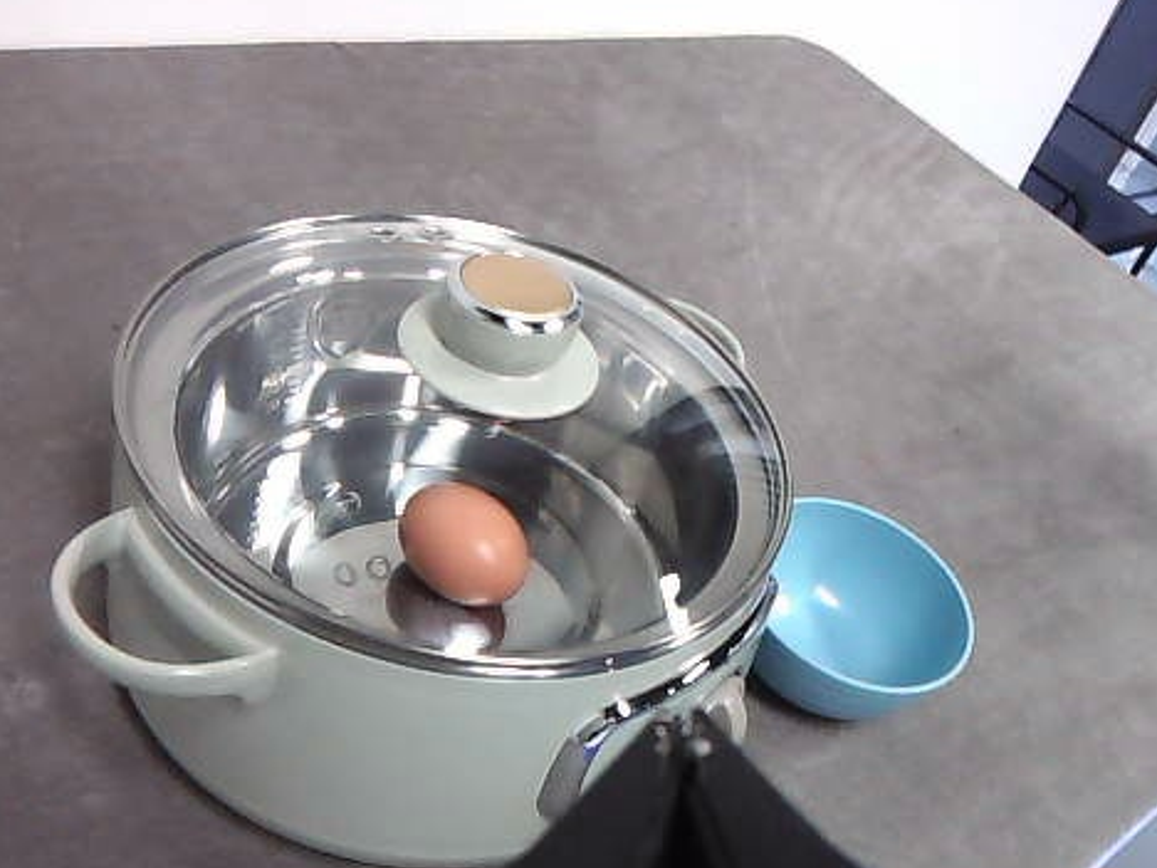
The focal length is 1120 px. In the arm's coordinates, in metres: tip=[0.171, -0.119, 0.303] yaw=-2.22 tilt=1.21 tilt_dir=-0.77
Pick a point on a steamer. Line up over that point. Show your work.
Steamer: pixel (342, 750)
Going straight down, the gripper lands: below the image
Gap right in the image ≈ -0.052 m
Gap up in the image ≈ 0.141 m
Image right, in the arm's axes = (cos(yaw), sin(yaw)) = (cos(-2.22), sin(-2.22)) = (-0.605, -0.797)
Image up, in the arm's axes = (-sin(yaw), cos(yaw)) = (0.797, -0.605)
Move = gap right × image right + gap up × image up = -0.052 × (-0.605, -0.797) + 0.141 × (0.797, -0.605) = (0.144, -0.044) m
New position = tip + move = (0.171, -0.119) + (0.144, -0.044) = (0.315, -0.163) m
Distance to move = √(0.144² + (-0.044)²) = 0.151 m
Lined up to begin with (within 0.02 m)? 0.151 ≥ 0.02, so no
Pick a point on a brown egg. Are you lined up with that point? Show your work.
Brown egg: pixel (463, 545)
Going straight down, the gripper lands: below the image
Gap right in the image ≈ -0.027 m
Gap up in the image ≈ 0.243 m
Image right, in the arm's axes = (cos(yaw), sin(yaw)) = (cos(-2.22), sin(-2.22)) = (-0.605, -0.797)
Image up, in the arm's axes = (-sin(yaw), cos(yaw)) = (0.797, -0.605)
Move = gap right × image right + gap up × image up = -0.027 × (-0.605, -0.797) + 0.243 × (0.797, -0.605) = (0.210, -0.125) m
New position = tip + move = (0.171, -0.119) + (0.210, -0.125) = (0.381, -0.244) m
Distance to move = √(0.210² + (-0.125)²) = 0.244 m
Lined up (within 0.02 m)? 0.244 ≥ 0.02, so no
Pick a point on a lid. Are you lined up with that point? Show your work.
Lid: pixel (688, 458)
Going straight down, the gripper lands: below the image
Gap right in the image ≈ 0.057 m
Gap up in the image ≈ 0.296 m
Image right, in the arm's axes = (cos(yaw), sin(yaw)) = (cos(-2.22), sin(-2.22)) = (-0.605, -0.797)
Image up, in the arm's axes = (-sin(yaw), cos(yaw)) = (0.797, -0.605)
Move = gap right × image right + gap up × image up = 0.057 × (-0.605, -0.797) + 0.296 × (0.797, -0.605) = (0.201, -0.225) m
New position = tip + move = (0.171, -0.119) + (0.201, -0.225) = (0.372, -0.344) m
Distance to move = √(0.201² + (-0.225)²) = 0.302 m
Lined up (within 0.02 m)? 0.302 ≥ 0.02, so no
